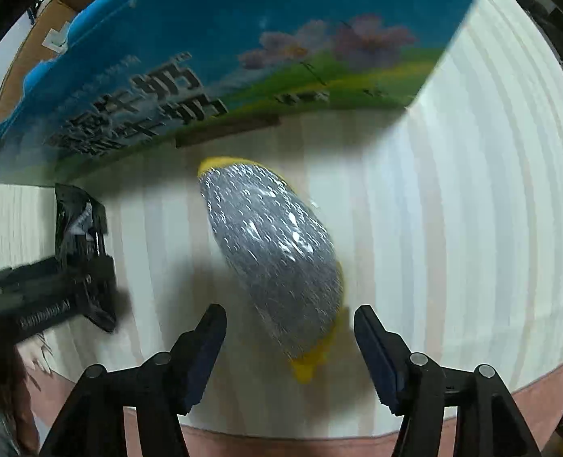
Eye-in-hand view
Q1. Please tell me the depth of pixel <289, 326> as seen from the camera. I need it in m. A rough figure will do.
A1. 0.11 meters

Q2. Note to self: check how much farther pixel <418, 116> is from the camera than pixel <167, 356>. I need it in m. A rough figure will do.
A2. 0.05 meters

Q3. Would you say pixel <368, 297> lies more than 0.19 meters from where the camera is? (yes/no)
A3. no

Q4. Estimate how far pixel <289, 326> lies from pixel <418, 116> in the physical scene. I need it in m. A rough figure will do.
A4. 0.14 meters

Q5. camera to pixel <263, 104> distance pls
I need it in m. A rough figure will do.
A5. 0.12 meters

